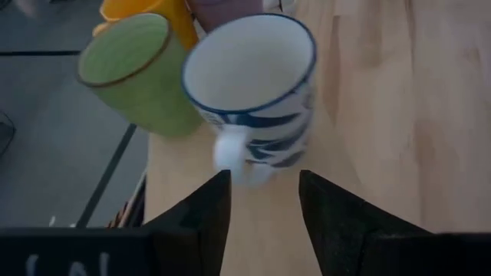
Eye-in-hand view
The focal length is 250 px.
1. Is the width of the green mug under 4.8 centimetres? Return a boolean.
false
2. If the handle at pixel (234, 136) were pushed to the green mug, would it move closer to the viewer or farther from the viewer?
farther
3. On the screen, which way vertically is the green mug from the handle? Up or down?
up
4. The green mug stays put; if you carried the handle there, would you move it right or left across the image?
left
